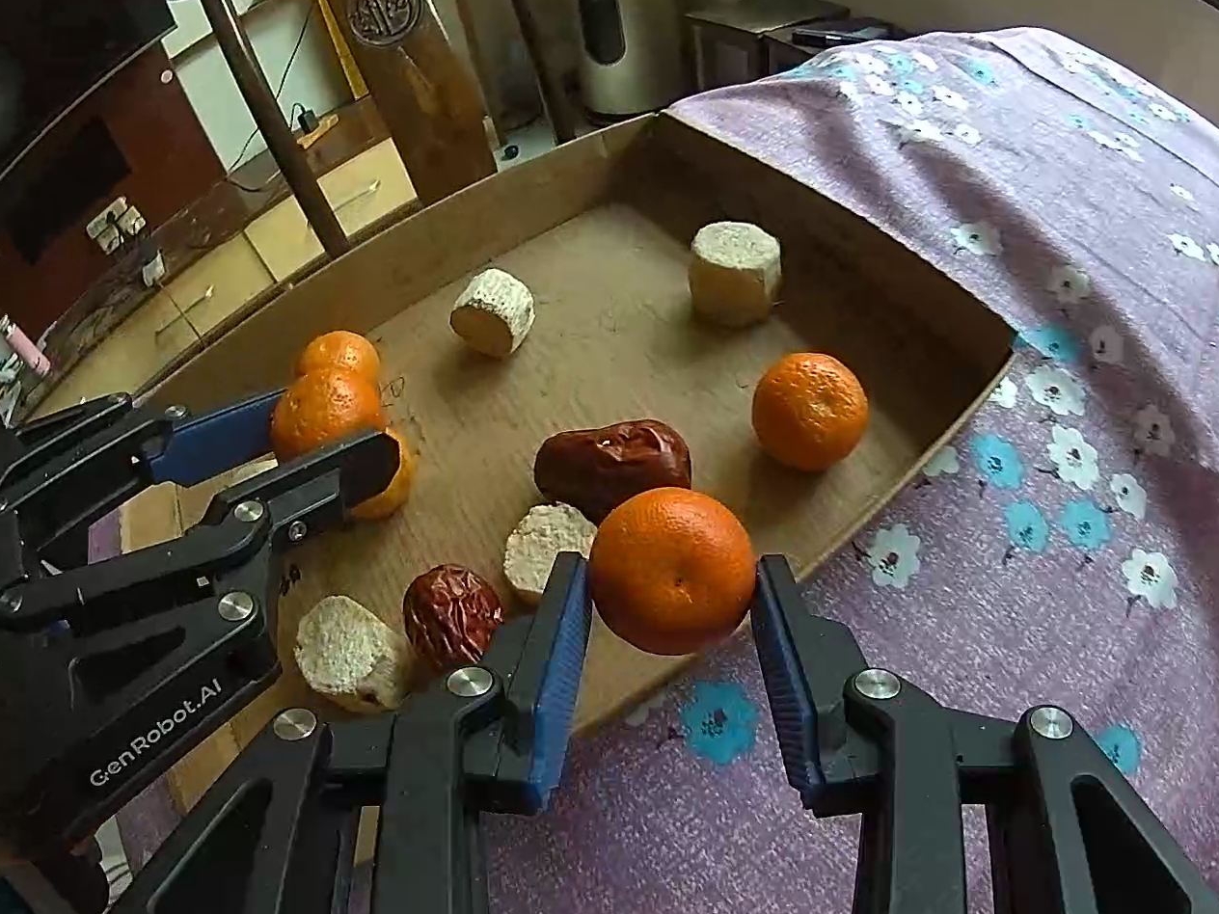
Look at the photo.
> To list the tangerine at <328, 405> after the orange at <671, 561> when naming things across the image from one edge to the other, which edge, right or left, do you begin at?
right
> If this picture were rotated 180 degrees, would the orange at <671, 561> end up to the left or right of the tangerine at <328, 405>?
left
> Moving your eyes downward from the top of the picture, which do you hit first: the tangerine at <328, 405> or the orange at <671, 561>?
the tangerine
